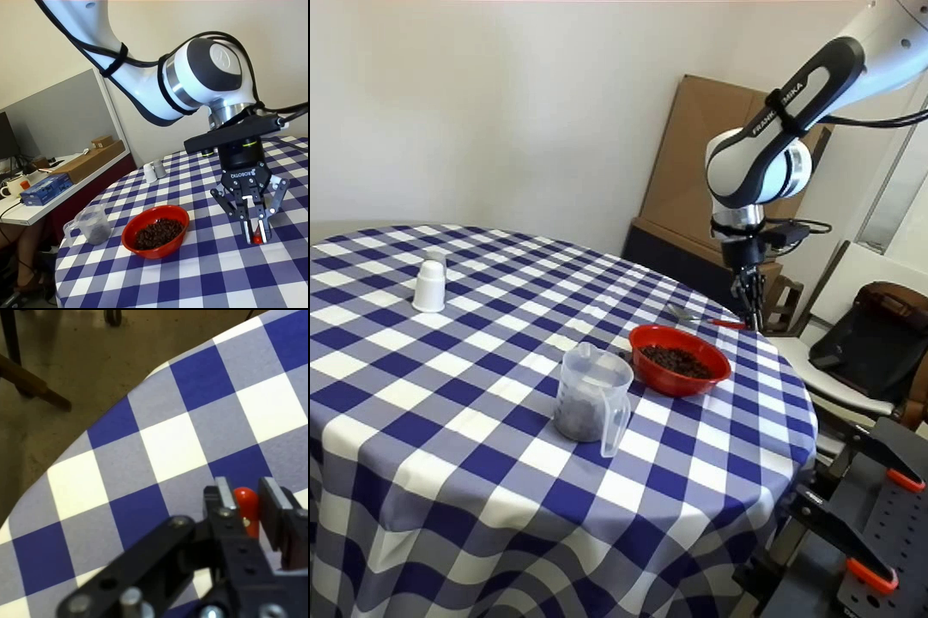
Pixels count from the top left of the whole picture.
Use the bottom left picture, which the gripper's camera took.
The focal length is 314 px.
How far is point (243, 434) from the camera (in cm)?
23.7
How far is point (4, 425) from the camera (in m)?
1.083
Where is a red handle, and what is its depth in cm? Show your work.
Location: (246, 497)
Opposite edges: (243, 487), (259, 536)
Apparent span = sqrt((259 - 243)**2 + (536 - 487)**2) = 52 px
Actual span ~ 2.6 cm
Depth = focal length * actual span / apparent span = 314 * 2.6 / 52 = 15.7 cm
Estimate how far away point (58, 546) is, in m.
0.239
